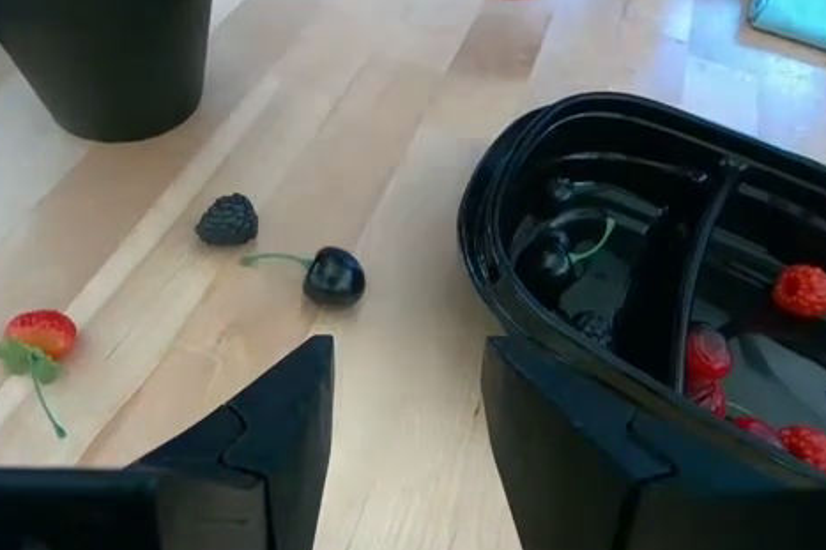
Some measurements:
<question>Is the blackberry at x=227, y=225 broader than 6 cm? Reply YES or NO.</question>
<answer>NO.</answer>
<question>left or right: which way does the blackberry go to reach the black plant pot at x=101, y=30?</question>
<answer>Left.</answer>
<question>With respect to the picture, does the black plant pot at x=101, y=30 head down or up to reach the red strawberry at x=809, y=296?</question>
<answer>Down.</answer>
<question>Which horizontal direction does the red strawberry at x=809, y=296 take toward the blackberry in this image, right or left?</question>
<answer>Left.</answer>
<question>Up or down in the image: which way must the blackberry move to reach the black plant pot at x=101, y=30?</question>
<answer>Up.</answer>
